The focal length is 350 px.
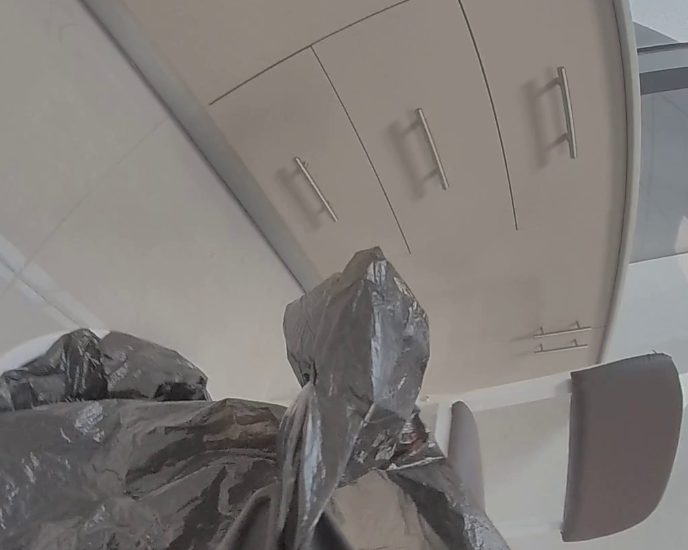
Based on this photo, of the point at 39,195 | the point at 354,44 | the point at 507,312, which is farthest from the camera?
the point at 507,312

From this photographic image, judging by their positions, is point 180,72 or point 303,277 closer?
point 180,72

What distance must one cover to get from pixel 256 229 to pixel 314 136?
324 mm

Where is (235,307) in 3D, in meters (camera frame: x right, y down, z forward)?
(-0.228, 0.068, 0.715)

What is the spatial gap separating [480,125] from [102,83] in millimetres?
646

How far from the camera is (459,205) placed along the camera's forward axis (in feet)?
2.18

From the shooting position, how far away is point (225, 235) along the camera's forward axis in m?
0.73

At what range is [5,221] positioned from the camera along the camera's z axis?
31.7cm

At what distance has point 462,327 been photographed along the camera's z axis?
91.9 centimetres

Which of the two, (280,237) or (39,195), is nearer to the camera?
(39,195)

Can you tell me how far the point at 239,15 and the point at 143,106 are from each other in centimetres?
26.3

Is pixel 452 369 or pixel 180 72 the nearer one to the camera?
pixel 180 72

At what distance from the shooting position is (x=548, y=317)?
83.8 cm

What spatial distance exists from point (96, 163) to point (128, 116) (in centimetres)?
13.6

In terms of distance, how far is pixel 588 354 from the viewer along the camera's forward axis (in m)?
0.91

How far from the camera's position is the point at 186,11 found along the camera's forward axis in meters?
0.45

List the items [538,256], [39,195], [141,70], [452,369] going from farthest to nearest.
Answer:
[452,369]
[538,256]
[141,70]
[39,195]

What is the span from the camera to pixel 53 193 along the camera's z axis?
38.8cm

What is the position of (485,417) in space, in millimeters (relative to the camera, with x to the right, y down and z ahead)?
(525, 498, 1187)

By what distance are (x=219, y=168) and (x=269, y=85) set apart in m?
0.26

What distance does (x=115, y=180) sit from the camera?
49.2 cm

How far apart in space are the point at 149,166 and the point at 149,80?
7.87 inches

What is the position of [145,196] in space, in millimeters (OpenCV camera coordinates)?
(-341, -145, 548)
